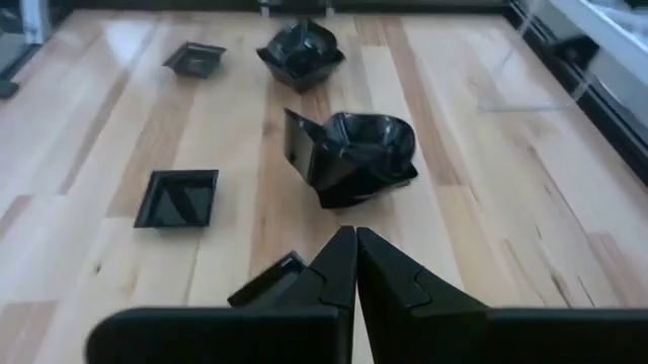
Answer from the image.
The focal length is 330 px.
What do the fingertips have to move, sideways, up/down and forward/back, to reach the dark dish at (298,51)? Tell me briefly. Approximately 0.044m left, 0.067m up and 0.348m forward.
